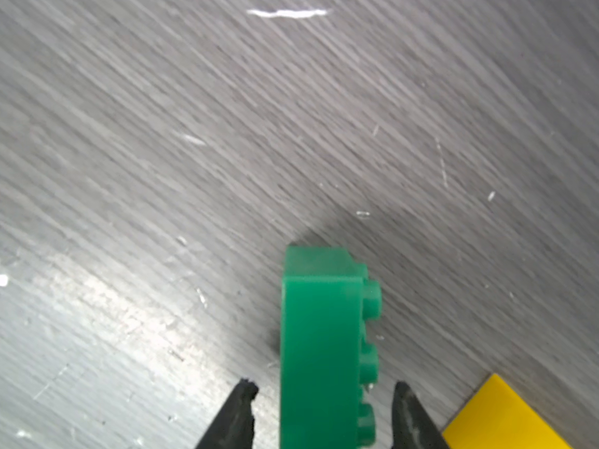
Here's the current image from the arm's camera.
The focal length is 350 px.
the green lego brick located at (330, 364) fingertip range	0.03 metres
